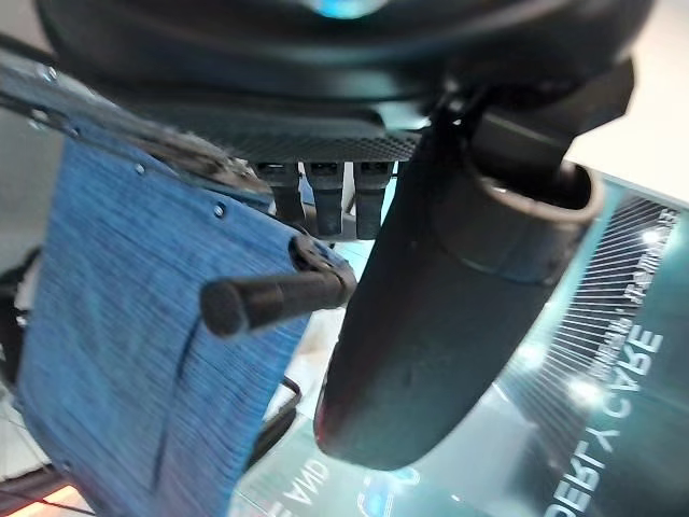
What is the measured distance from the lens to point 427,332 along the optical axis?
0.197 feet

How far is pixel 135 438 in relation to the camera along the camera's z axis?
0.370 metres

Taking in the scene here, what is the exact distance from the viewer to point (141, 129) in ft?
1.125

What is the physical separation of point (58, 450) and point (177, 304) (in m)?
0.315

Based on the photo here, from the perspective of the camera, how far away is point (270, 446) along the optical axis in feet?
2.028

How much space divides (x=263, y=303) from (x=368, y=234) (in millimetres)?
60

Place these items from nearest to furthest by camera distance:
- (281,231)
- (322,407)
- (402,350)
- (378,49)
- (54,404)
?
(378,49) < (402,350) < (322,407) < (281,231) < (54,404)

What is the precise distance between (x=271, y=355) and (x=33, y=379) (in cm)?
39.6

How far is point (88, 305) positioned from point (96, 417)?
0.451ft

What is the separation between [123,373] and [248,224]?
0.235 metres

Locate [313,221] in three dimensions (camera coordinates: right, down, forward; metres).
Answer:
(-0.037, -0.037, 0.248)

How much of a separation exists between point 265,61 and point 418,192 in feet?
0.094

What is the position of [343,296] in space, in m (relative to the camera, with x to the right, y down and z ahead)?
(-0.013, 0.020, 0.238)

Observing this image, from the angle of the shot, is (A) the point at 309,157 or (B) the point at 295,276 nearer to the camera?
(A) the point at 309,157

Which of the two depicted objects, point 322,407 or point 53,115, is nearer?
point 322,407

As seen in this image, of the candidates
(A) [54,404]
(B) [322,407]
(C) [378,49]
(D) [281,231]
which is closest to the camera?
(C) [378,49]

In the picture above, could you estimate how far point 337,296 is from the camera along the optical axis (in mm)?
227

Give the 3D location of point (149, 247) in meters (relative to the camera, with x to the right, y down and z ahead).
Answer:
(-0.227, -0.024, 0.347)

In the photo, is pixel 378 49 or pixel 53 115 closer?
pixel 378 49

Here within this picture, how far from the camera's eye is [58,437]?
1.404ft

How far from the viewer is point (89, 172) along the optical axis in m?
0.374

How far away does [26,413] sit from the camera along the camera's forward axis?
1.490 ft

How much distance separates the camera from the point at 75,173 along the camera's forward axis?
383 mm
